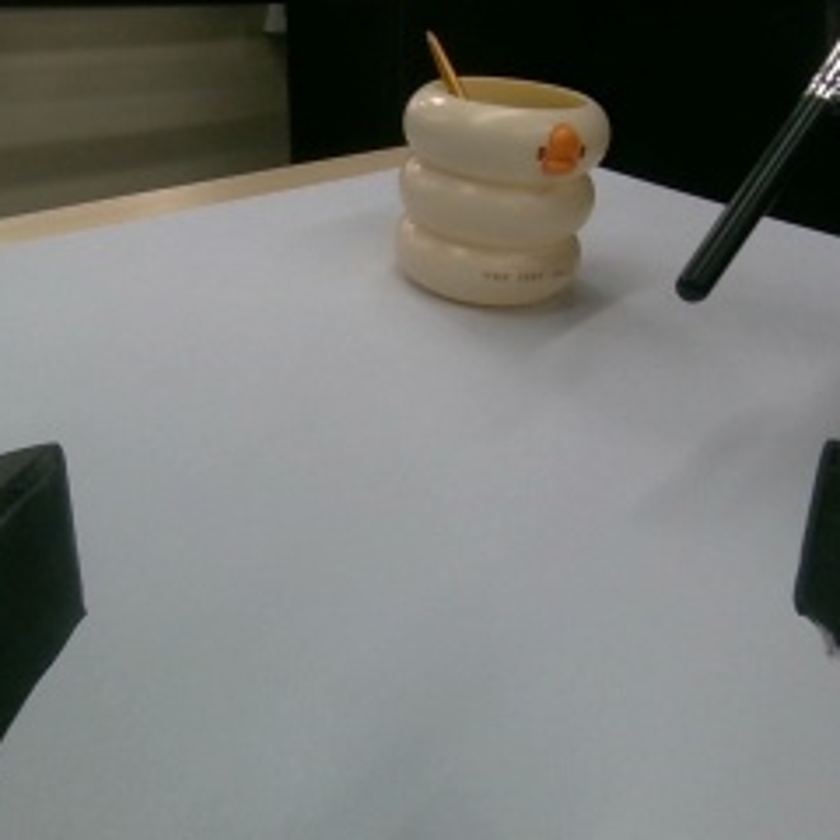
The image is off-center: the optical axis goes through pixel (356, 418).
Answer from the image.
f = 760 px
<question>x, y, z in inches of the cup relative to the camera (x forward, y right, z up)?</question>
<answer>(13.5, 2.7, 4.9)</answer>
